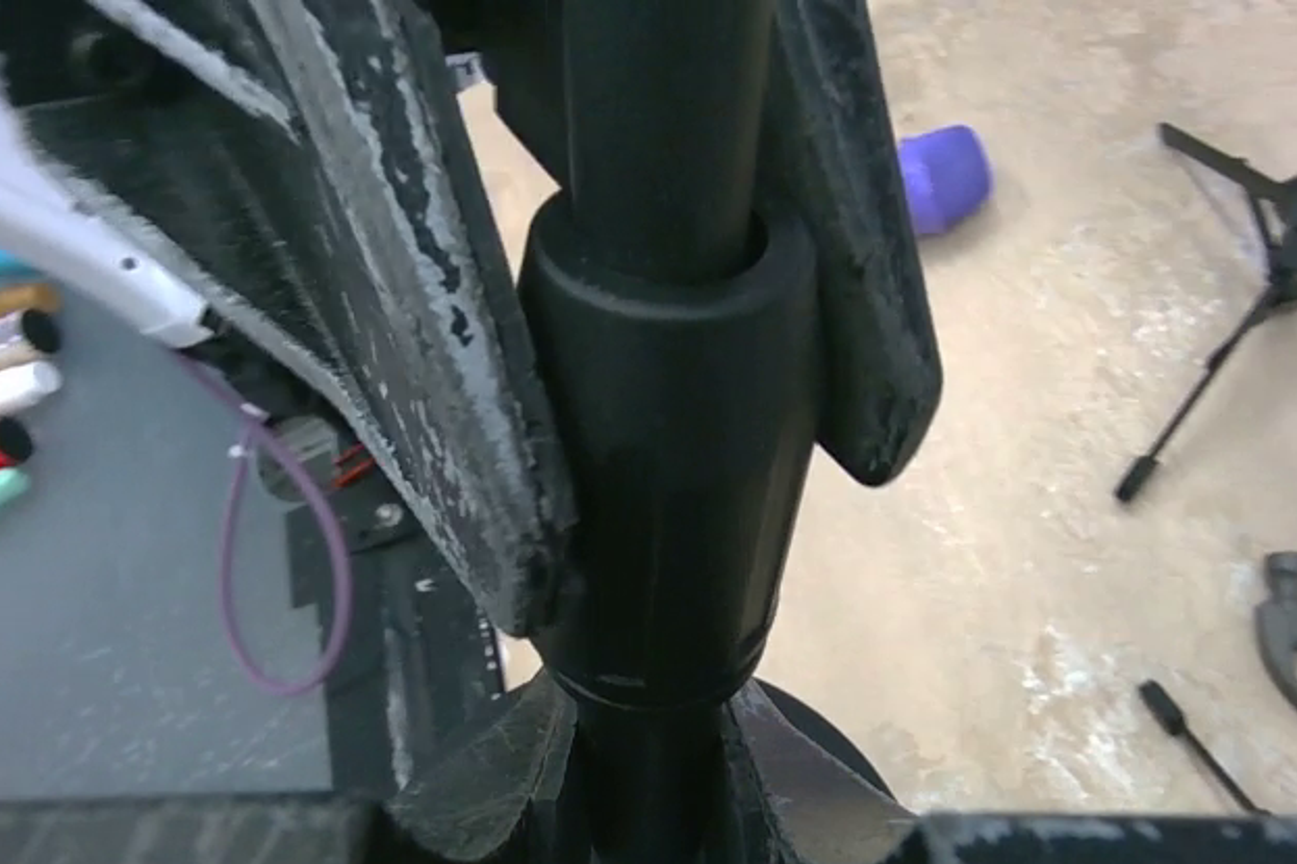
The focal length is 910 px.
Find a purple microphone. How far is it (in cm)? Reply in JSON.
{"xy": [944, 165], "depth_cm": 43.4}
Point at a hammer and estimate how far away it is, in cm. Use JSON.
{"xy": [1293, 629], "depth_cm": 35.0}
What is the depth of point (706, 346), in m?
0.062
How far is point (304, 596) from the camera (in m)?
0.545
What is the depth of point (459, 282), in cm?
5.3
